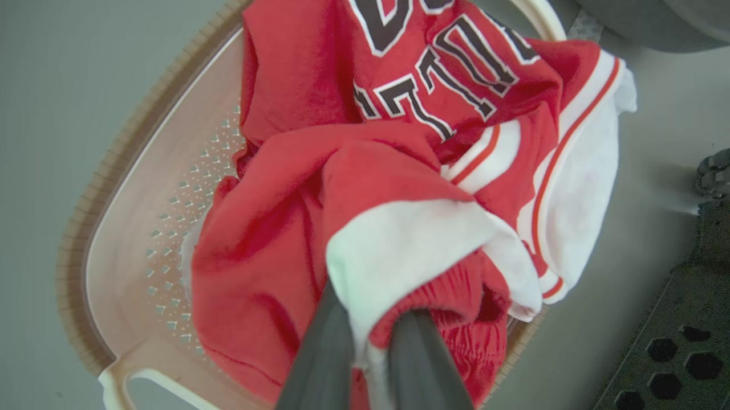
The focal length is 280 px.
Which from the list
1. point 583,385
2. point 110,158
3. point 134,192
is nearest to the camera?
point 110,158

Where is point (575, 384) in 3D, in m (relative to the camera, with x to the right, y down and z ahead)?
(0.254, 0.203, 0.320)

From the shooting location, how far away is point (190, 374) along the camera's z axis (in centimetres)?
15.9

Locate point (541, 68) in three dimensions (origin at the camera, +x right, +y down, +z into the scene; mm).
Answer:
(94, -79, 143)

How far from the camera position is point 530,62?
5.71 inches

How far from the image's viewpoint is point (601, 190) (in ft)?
0.508

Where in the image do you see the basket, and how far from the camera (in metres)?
(143, 239), 0.172 metres

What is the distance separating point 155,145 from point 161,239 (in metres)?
0.070

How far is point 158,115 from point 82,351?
0.415ft

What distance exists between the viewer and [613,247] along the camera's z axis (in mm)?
332

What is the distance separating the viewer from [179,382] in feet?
0.497

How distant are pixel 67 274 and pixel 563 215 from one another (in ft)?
0.884

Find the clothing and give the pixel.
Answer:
[319, 171]

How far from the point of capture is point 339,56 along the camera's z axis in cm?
15.3

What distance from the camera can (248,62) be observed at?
6.45 inches

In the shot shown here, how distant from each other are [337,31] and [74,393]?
1.409 ft

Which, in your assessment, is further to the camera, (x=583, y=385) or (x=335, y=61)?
(x=583, y=385)

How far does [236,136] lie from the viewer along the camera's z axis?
0.674 feet

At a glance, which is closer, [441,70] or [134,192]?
[134,192]
